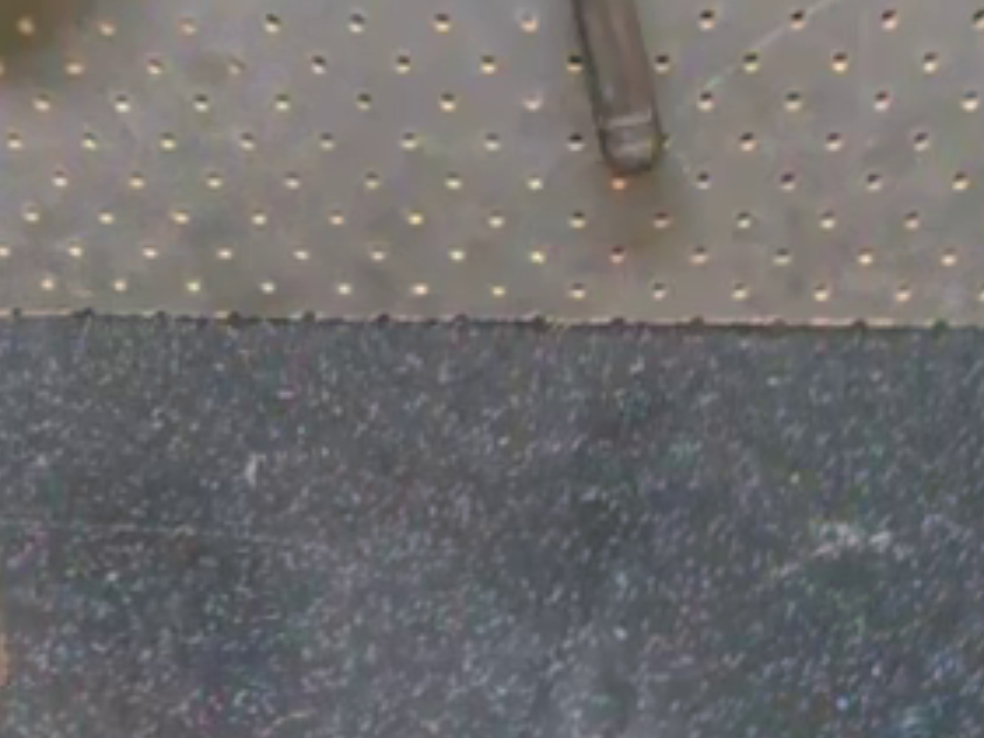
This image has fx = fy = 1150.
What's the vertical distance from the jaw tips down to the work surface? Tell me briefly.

The drop is 0.150 metres.

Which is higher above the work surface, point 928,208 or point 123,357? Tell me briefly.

It's point 928,208.

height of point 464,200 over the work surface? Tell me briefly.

Its height is 0.045 metres.

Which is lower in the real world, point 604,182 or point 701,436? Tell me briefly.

Point 701,436 is lower.

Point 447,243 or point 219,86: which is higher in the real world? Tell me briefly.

Point 219,86 is higher.

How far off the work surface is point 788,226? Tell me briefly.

Its height is 0.038 metres.

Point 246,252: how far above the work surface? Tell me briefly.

Its height is 0.024 metres.

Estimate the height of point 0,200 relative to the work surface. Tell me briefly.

Its height is 0.040 metres.

